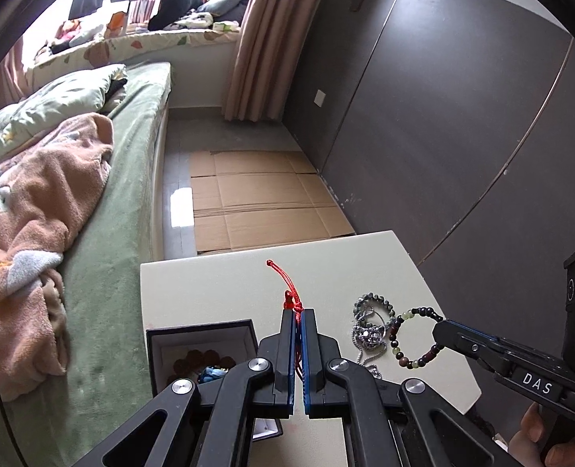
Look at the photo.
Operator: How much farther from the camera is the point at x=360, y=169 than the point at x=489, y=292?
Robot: approximately 514 mm
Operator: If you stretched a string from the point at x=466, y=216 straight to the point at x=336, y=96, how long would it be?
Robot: approximately 868 mm
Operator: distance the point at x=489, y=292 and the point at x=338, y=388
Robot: approximately 728 mm
